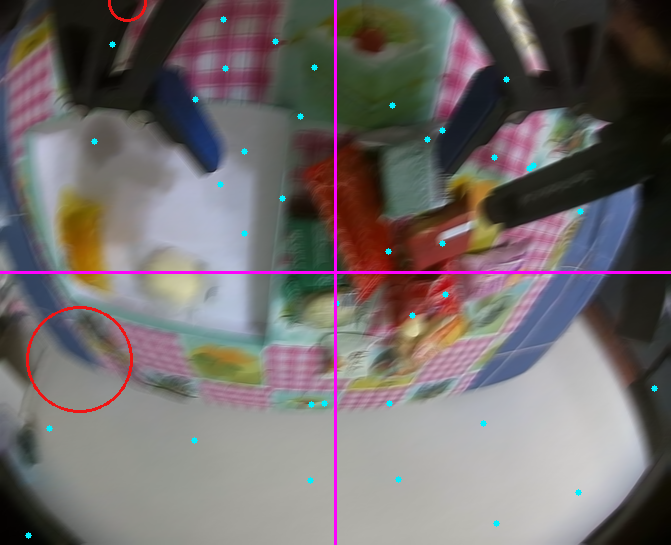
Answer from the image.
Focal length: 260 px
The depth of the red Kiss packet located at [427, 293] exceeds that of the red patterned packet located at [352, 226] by 1.3 inches.
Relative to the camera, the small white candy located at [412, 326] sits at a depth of 10.1 inches.
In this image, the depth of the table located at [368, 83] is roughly 6.1 inches.
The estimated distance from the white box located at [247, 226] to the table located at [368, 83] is 5.8 inches.
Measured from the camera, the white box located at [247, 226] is 8.2 inches away.
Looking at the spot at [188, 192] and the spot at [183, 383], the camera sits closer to the spot at [188, 192].
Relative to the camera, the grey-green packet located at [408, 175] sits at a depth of 6.7 inches.
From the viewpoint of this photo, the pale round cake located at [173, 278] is 7.4 inches away.
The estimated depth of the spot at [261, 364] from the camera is 12.7 inches.
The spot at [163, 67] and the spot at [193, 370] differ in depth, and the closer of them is the spot at [163, 67].
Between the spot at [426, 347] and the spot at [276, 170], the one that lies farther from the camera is the spot at [426, 347].
